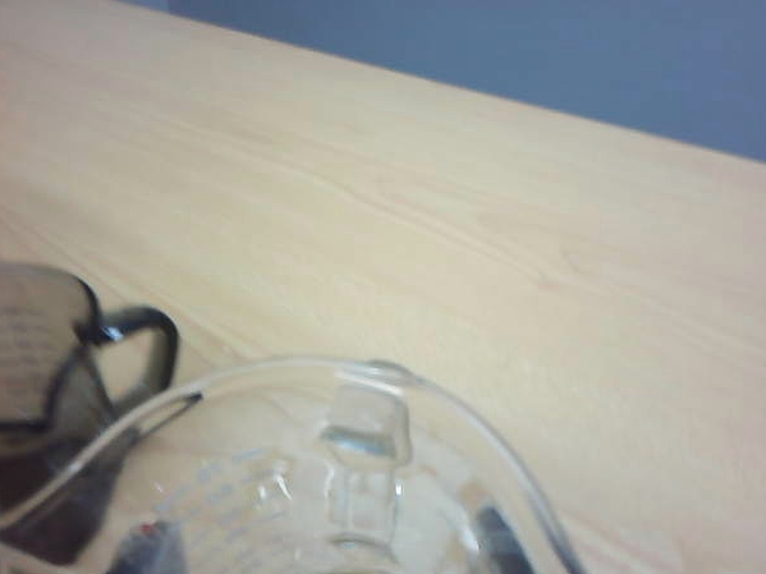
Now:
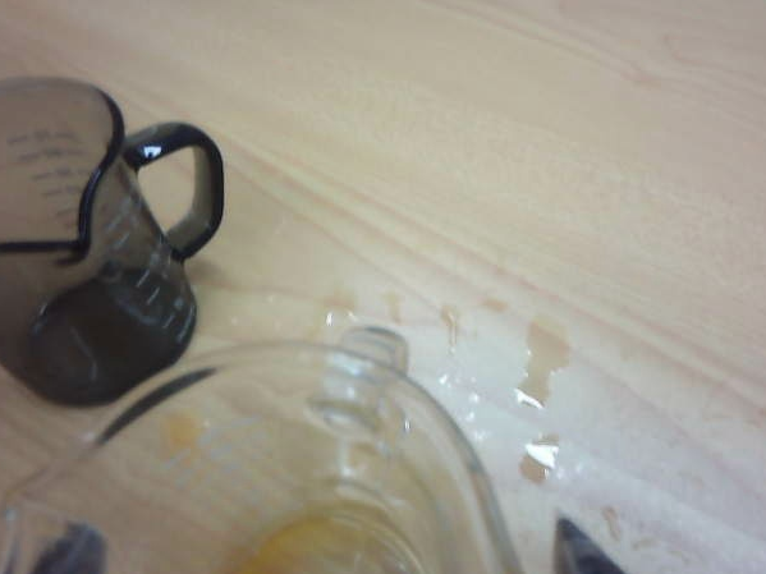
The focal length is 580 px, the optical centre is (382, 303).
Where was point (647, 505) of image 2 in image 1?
out of view
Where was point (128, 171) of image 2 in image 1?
[91, 349]
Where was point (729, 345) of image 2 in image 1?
[629, 530]
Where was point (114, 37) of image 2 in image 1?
[78, 210]
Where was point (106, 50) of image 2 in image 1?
[69, 221]
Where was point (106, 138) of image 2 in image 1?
[75, 319]
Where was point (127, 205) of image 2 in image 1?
[85, 382]
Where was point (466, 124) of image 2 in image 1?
[398, 312]
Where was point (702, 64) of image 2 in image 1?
[594, 274]
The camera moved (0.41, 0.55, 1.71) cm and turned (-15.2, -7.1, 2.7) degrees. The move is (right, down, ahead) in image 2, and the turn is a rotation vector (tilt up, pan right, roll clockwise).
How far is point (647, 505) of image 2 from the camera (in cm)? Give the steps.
In image 1: out of view, so can't triangulate
Estimated depth ≈ 12.8 cm
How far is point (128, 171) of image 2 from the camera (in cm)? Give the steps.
In image 1: (91, 349)
Lens distortion: small
Corrected for the turn = (91, 349) rotated by (15.2, 7.1, -2.7) degrees = (173, 207)
Shift in x = 173 − 128 = 45 px
Pixels from centre = 173 − 382 = -209 px
Depth = (focal length × move right − pixels from centre × move ahead) / shift = (580 × 0.41 − (-209) × 1.71) / 45 = (237.8 − (-357.39)) / 45 = 595.19 / 45 = 13.2 cm
